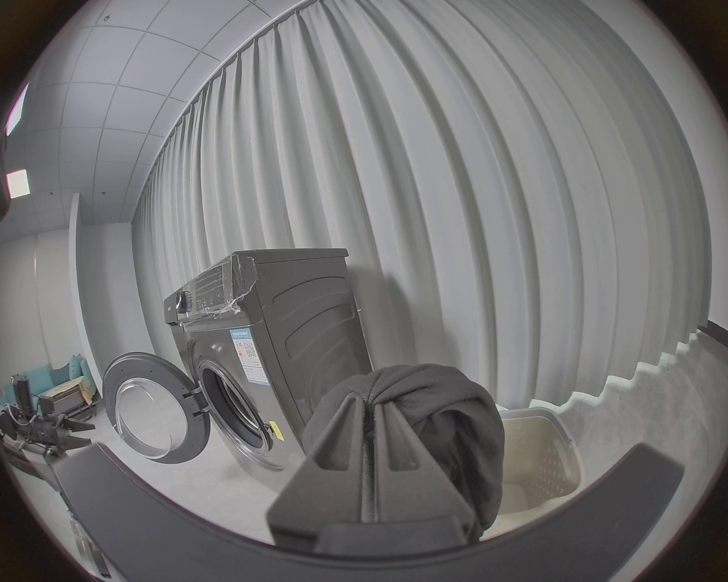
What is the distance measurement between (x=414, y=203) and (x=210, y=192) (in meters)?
1.363

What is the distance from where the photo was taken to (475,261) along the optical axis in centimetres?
62.9

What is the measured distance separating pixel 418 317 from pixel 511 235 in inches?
17.82

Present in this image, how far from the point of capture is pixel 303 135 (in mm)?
821

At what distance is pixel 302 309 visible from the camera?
42.4cm

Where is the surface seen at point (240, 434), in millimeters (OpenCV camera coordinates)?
(-425, 499, 510)

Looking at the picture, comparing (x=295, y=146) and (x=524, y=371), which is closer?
(x=524, y=371)

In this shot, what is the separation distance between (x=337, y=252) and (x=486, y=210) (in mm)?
548

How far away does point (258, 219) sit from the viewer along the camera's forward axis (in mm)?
1001

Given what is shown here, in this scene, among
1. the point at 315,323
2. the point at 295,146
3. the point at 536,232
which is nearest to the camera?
the point at 315,323

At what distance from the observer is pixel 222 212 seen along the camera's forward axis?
1.040 m

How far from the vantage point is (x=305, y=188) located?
837 mm

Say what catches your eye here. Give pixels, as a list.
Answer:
- garment (447,432)

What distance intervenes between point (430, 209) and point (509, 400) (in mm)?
877

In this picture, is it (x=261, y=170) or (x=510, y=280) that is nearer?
(x=510, y=280)

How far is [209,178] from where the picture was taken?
1.058 meters

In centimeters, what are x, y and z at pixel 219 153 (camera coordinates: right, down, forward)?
(-99.5, -93.5, 98.6)

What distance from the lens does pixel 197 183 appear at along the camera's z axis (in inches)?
44.24
